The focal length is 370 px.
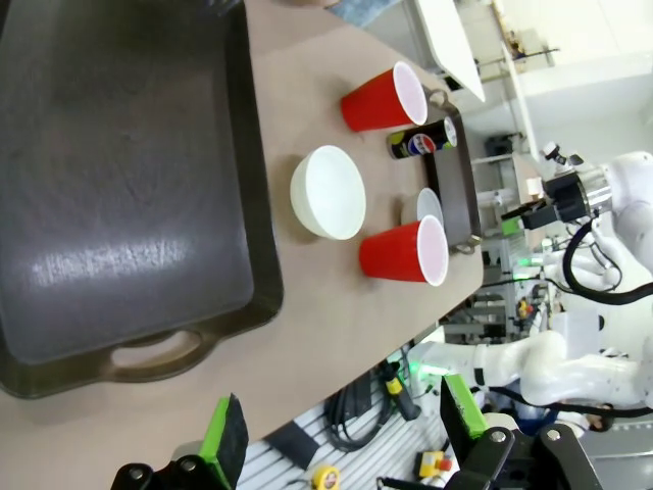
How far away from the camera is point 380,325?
22.36 inches

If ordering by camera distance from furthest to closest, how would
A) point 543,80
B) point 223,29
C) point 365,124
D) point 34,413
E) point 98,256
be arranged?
point 543,80 > point 365,124 > point 223,29 > point 98,256 > point 34,413

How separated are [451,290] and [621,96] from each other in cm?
417.5

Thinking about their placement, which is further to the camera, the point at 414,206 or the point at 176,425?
the point at 414,206

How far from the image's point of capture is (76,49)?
9.51 inches

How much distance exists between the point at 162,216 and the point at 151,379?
0.469 ft

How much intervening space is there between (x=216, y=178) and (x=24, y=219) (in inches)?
7.65

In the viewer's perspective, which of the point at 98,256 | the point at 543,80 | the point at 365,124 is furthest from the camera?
the point at 543,80

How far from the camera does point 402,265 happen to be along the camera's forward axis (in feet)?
1.563

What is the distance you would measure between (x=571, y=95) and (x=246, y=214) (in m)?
4.290

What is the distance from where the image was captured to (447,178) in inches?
32.08

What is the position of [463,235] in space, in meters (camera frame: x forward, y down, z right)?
(0.868, -0.043, 0.358)

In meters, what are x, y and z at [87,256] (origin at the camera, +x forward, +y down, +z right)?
(0.256, 0.003, -0.184)

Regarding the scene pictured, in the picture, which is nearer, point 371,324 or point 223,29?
point 223,29

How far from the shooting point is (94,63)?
25.8 cm

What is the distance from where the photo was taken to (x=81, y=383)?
0.216 meters

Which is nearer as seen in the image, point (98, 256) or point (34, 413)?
point (34, 413)

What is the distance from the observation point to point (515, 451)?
0.083m

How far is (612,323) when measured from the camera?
3377mm

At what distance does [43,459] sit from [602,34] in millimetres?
4917

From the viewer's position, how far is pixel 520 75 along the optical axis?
3.317 m

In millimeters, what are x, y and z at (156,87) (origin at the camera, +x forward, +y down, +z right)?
(309, -159, -156)

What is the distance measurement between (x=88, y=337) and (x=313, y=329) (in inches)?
10.69
